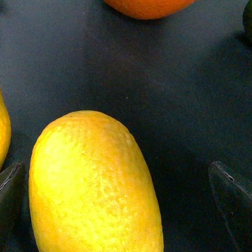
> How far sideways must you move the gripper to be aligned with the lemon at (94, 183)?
0.009 m to the left
